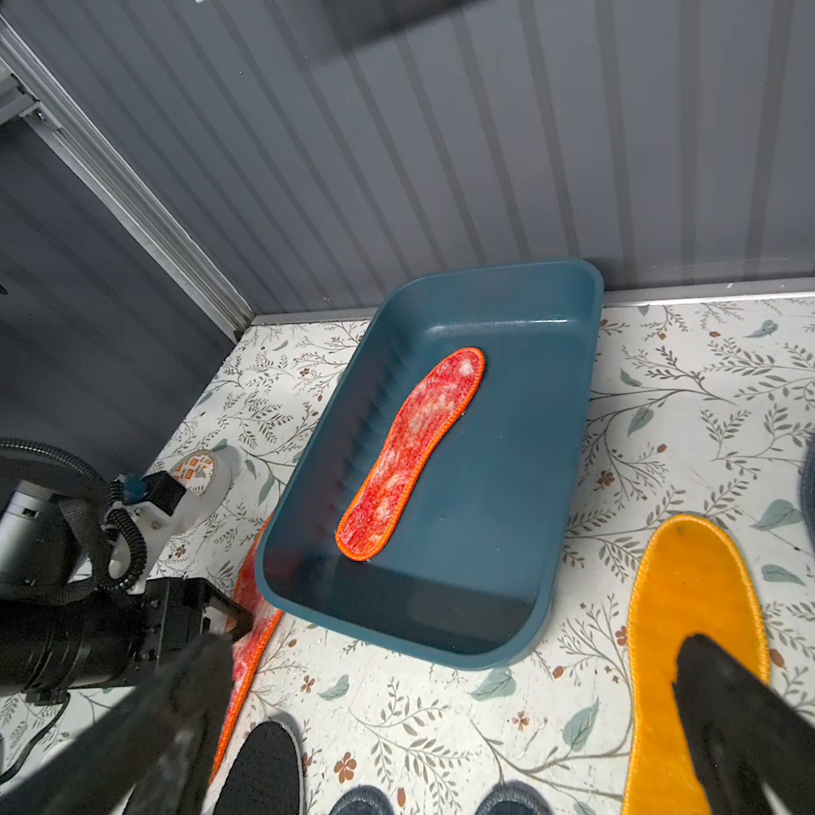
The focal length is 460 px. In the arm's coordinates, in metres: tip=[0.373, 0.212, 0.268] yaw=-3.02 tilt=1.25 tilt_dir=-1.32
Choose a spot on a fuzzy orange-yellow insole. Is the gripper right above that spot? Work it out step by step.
Fuzzy orange-yellow insole: at (691, 595)
Going straight down, the gripper lands at: (611, 795)
Offset right in the image ≈ 0.074 m
Offset up in the image ≈ 0.095 m
Image right, in the arm's axes = (cos(yaw), sin(yaw)) = (cos(-3.02), sin(-3.02)) = (-0.993, -0.121)
Image up, in the arm's axes = (-sin(yaw), cos(yaw)) = (0.121, -0.993)
Move = offset right · image right + offset up · image up = 0.074 · (-0.993, -0.121) + 0.095 · (0.121, -0.993) = (-0.062, -0.103) m
New position = tip + move = (0.373, 0.212) + (-0.062, -0.103) = (0.311, 0.109) m
Distance to move = √((-0.062)² + (-0.103)²) = 0.120 m
Lined up (within 0.02 m)? 0.120 ≥ 0.02, so no
